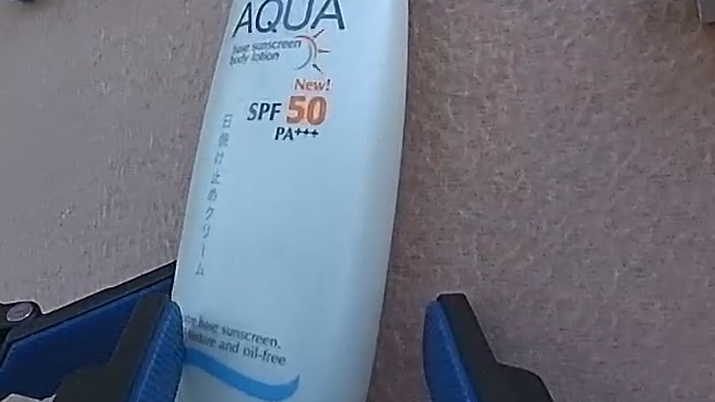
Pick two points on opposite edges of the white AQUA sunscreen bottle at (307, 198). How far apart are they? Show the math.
Physical span ≈ 4.1 cm
Opposite edges: (190, 184), (394, 209)
Apparent span = √((394 - 190)² + (209 - 184)²) = 206 px
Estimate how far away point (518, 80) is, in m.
0.127
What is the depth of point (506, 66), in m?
0.130
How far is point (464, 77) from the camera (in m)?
0.135
